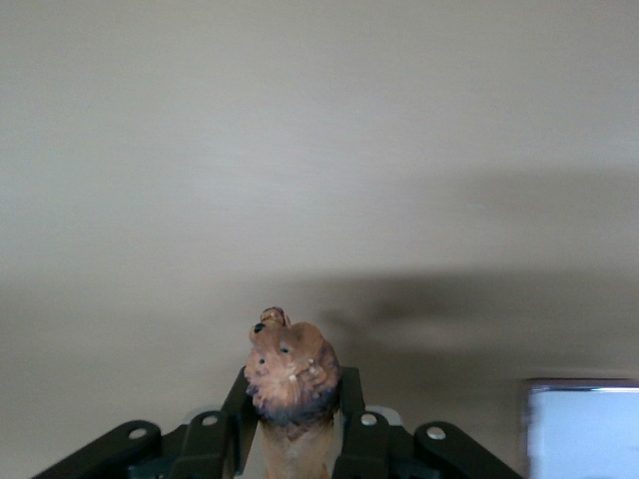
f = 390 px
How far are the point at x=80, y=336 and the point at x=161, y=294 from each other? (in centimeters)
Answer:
6.6 centimeters
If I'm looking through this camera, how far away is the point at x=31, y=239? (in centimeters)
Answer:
26.4 centimeters
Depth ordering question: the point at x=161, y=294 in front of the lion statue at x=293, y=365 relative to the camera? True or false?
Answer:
false
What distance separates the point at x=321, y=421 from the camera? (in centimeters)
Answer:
13.2 centimeters
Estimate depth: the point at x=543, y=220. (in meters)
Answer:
0.247 meters
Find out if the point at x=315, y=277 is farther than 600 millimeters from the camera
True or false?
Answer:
false
